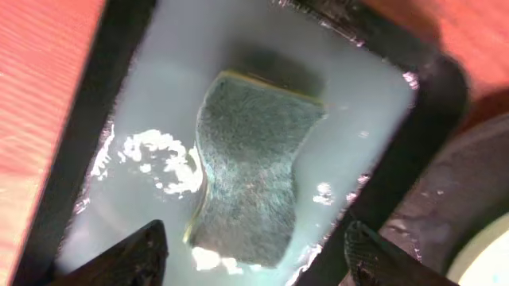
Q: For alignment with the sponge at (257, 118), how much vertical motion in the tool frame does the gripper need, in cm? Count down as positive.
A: -2.1
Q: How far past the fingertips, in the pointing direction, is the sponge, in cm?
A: 6.5
